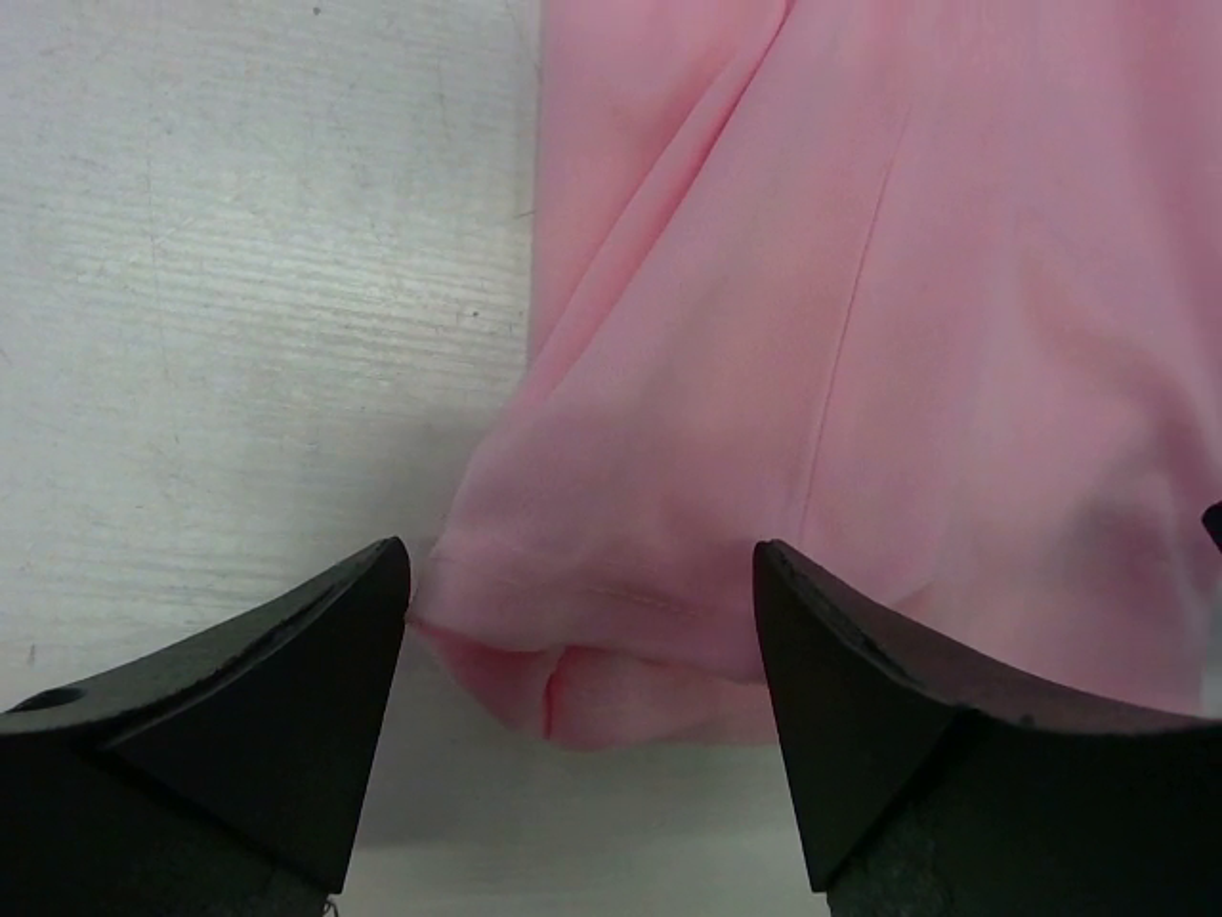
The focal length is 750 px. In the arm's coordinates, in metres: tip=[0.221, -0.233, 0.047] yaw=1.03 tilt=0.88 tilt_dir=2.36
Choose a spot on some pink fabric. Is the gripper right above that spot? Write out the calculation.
Pink fabric: pixel (881, 256)
Spot straight below the gripper: (570, 546)
Gap right in the image ≈ 0.080 m
Gap up in the image ≈ 0.068 m
Image right, in the arm's axes = (cos(yaw), sin(yaw)) = (cos(1.03), sin(1.03)) = (0.515, 0.857)
Image up, in the arm's axes = (-sin(yaw), cos(yaw)) = (-0.857, 0.515)
Move = gap right * image right + gap up * image up = 0.080 * (0.515, 0.857) + 0.068 * (-0.857, 0.515) = (-0.017, 0.104) m
Goal = tip + move = (0.221, -0.233) + (-0.017, 0.104) = (0.204, -0.129) m
Length of the move = sqrt((-0.017)^2 + 0.104^2) = 0.105 m
Lined up (within 0.02 m)? 0.105 >= 0.02, so no
